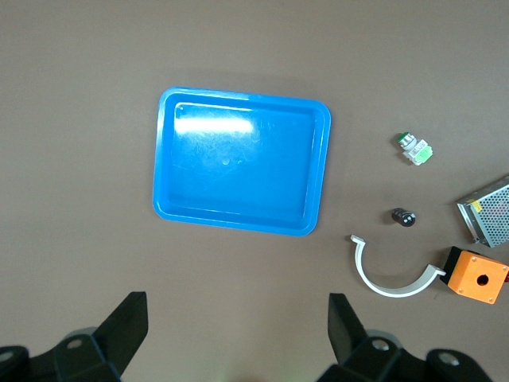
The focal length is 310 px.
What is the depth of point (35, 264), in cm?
69.4
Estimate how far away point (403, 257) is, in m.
0.64
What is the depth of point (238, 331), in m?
0.69
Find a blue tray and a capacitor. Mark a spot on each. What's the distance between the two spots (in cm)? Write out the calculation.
Blue tray: at (241, 157), depth ≈ 62.8 cm
Capacitor: at (402, 216), depth ≈ 58.4 cm
Gap across the image ≈ 33.0 cm
Depth gap = 62.8 - 58.4 = 4.4 cm
Distance = sqrt(gap across the image^2 + depth gap^2) = sqrt(33.0^2 + 4.4^2) = 33.3 cm
